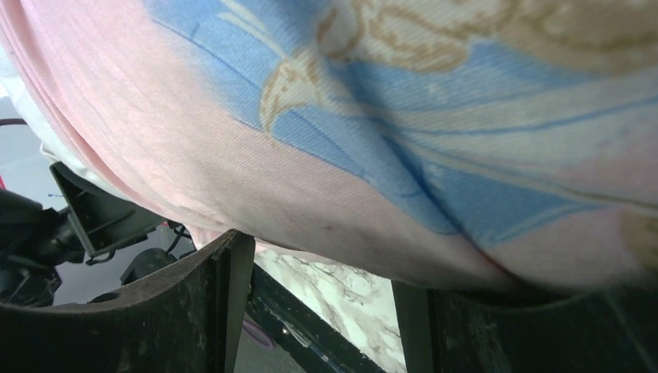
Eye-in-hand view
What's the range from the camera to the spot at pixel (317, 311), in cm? ~44.7 cm
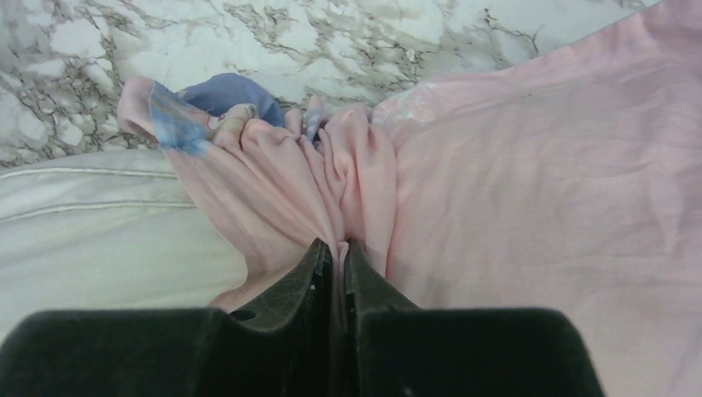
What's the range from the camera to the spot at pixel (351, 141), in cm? ~19.2 cm
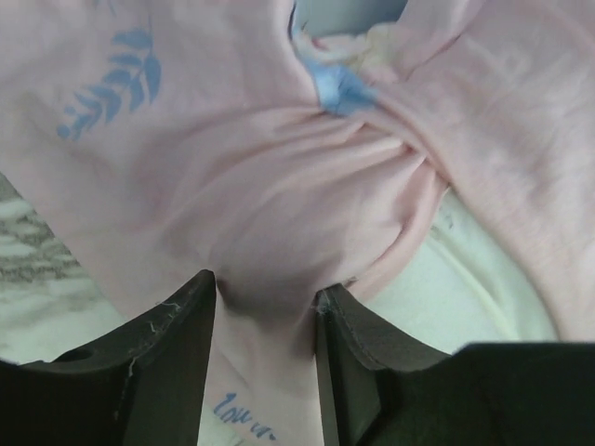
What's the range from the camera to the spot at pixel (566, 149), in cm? ~18.6 cm
